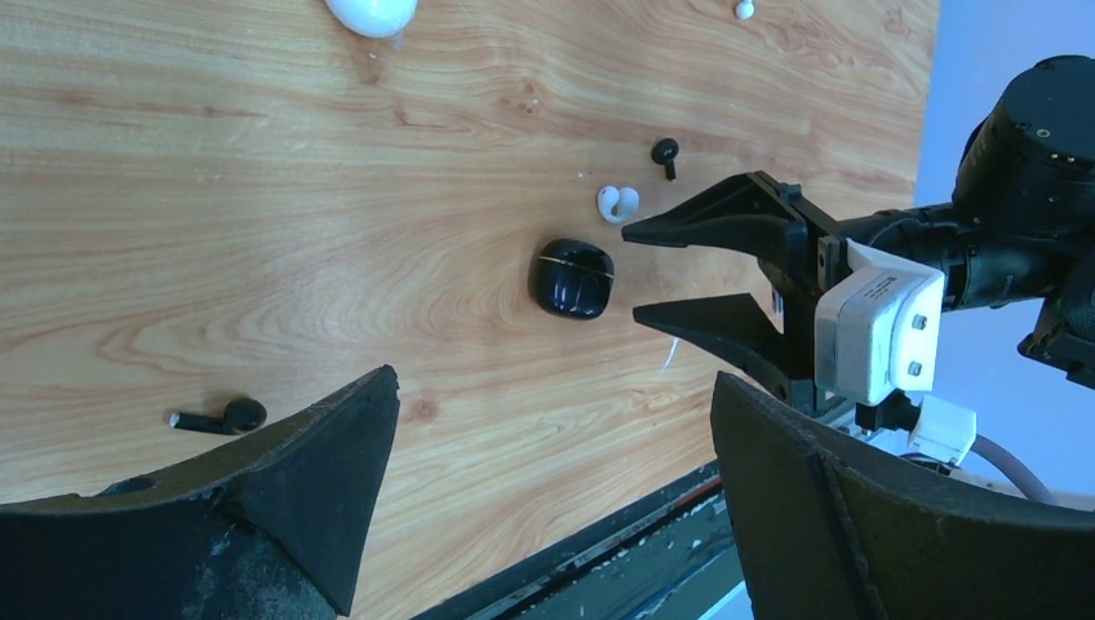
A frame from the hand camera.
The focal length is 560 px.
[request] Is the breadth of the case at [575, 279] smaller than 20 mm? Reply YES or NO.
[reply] NO
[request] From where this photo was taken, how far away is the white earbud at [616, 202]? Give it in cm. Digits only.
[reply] 34.3
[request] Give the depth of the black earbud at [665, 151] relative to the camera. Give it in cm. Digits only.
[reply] 36.9
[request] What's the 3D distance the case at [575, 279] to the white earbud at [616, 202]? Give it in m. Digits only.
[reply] 0.064
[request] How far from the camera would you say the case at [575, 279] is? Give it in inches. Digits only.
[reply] 12.3
